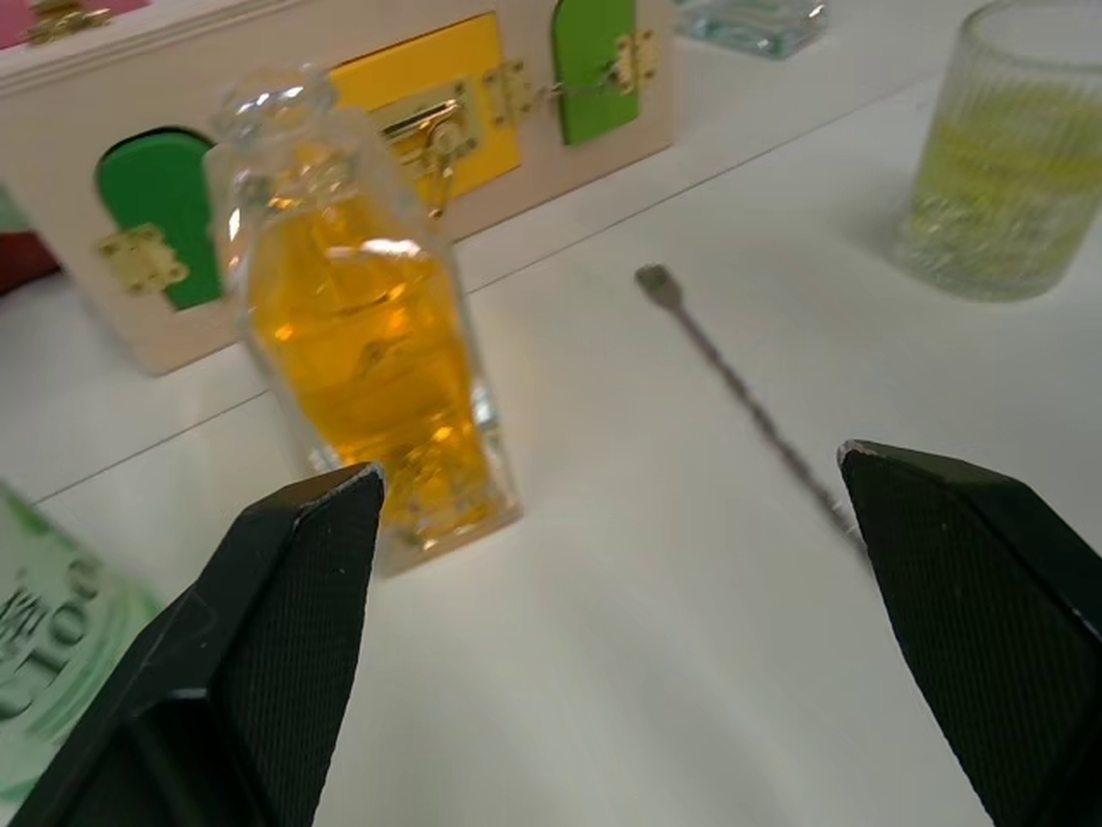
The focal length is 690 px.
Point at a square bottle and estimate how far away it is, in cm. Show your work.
Position in the image: (371, 369)
Edges: (249, 348), (459, 285)
Apparent size = sqrt((459 - 249)**2 + (348 - 285)**2) = 219 px
Real size ~ 5.5 cm
Distance from the camera = focal length * real size / apparent size = 690 * 5.5 / 219 = 17.3 cm
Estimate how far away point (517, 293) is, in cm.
33.4
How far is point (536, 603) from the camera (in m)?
0.224
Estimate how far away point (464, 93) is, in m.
0.307
